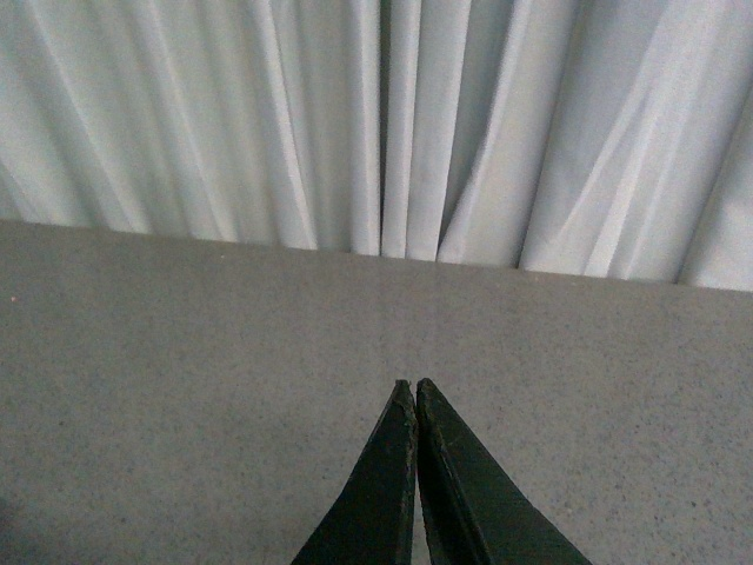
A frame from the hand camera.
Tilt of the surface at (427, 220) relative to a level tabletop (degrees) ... 80°
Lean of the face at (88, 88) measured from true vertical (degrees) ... 1°
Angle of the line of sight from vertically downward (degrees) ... 57°
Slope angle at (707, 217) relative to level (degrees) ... 86°
